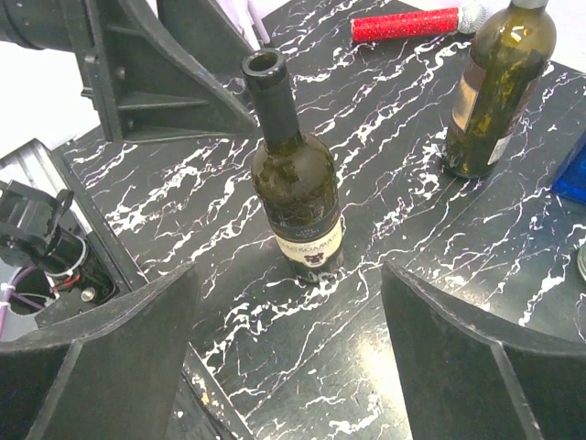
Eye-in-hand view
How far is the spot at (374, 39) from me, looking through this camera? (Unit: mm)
Approximately 666mm.
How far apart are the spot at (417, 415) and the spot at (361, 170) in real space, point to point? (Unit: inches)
Approximately 18in.
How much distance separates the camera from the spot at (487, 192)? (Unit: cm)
Approximately 48cm.
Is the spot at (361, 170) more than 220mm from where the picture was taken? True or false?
True.
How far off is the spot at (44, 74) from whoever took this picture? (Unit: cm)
Approximately 62cm.
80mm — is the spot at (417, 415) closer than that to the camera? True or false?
False.
